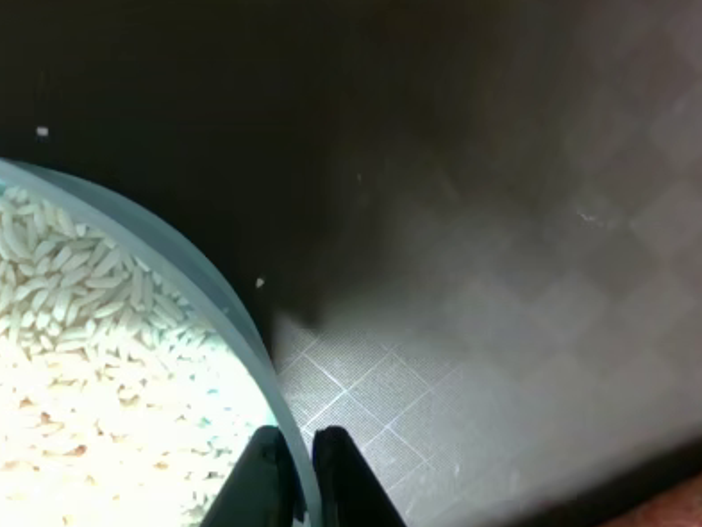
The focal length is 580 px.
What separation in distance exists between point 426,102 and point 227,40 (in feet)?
0.119

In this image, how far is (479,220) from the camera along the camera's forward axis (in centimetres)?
11.2

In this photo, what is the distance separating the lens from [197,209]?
4.17 inches

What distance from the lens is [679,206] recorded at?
0.115 m

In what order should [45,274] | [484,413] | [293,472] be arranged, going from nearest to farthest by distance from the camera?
[293,472], [45,274], [484,413]

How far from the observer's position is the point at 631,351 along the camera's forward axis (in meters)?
0.125

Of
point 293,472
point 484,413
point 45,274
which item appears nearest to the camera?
point 293,472

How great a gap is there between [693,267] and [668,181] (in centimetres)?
1.9

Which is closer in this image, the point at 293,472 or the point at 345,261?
the point at 293,472

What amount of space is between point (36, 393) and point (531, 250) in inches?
3.98

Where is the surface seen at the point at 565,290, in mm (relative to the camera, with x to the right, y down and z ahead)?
(42, 5, 119)

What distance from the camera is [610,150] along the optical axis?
0.110 metres

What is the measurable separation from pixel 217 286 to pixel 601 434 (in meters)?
0.088

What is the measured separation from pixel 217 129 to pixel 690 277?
3.79 inches

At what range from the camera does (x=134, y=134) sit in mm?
100

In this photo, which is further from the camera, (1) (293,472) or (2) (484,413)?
(2) (484,413)

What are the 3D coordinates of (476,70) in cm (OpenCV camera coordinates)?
(2.2, -3.4, 10.3)

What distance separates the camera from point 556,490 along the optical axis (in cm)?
13.4

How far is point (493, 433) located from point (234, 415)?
0.055 metres

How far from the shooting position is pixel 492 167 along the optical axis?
4.29 inches

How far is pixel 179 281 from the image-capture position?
0.336ft

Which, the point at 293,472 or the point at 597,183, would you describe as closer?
the point at 293,472

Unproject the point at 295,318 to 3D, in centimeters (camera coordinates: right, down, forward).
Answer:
(-1.1, 1.1, 11.5)
